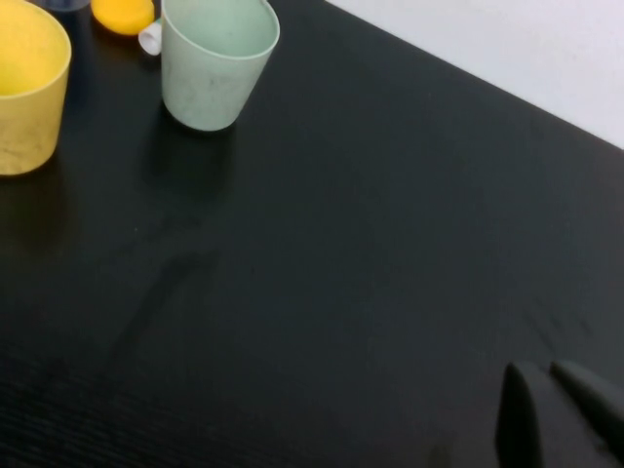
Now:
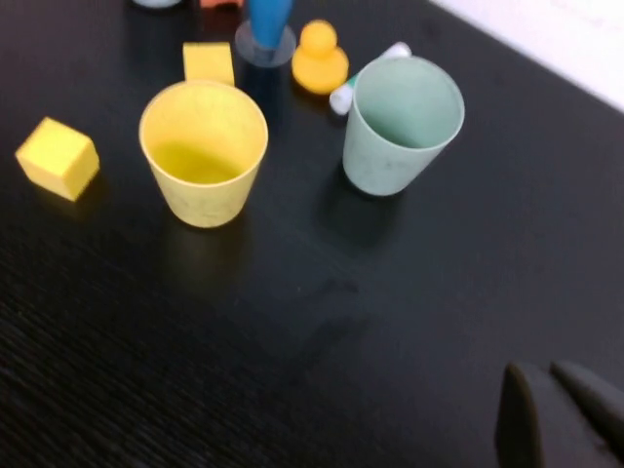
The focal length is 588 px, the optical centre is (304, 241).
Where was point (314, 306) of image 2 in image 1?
[155, 245]
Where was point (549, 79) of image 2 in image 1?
[352, 24]
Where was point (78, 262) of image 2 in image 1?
out of view
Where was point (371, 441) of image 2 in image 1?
[240, 369]
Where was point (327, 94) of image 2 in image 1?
[135, 34]
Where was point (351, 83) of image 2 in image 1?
[160, 23]
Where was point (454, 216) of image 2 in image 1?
[287, 147]
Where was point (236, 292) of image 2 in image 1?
[59, 239]
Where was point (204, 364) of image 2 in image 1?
[30, 320]
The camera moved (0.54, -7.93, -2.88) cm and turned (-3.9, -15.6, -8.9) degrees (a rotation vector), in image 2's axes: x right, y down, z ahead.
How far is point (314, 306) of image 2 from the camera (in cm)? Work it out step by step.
Match in image 1: (155, 245)
Lens distortion: small
Without the rotation = (155, 245) rotated by (3.9, 15.6, 8.9) degrees = (322, 195)
Parallax in y = 195 - 306 = -111 px
Pixels from centre = 195 - 241 = -46 px
Depth = (focal length * move down - pixels from centre * move ahead) / parallax = (588 * (-7.93) - (-46) * (-2.88)) / (-111) = (-4662.84 - 132.48) / (-111) = -4795.32 / (-111) = 43.2 cm
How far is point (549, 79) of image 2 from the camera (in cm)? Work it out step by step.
Match in image 1: (352, 24)
Lens distortion: small
Without the rotation = (352, 24) rotated by (3.9, 15.6, 8.9) degrees = (566, -16)
Parallax in y = -16 - 79 = -95 px
Pixels from centre = -16 - 241 = -257 px
Depth = (focal length * move down - pixels from centre * move ahead) / parallax = (588 * (-7.93) - (-257) * (-2.88)) / (-95) = (-4662.84 - 740.16) / (-95) = -5403 / (-95) = 56.9 cm
